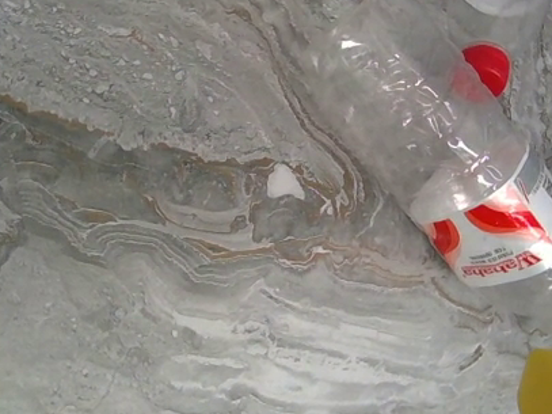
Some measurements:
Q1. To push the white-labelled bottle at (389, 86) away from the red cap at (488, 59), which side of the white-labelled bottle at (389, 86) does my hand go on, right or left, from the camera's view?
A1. Right.

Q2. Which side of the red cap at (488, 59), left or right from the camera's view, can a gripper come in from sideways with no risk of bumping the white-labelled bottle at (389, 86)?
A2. Right.

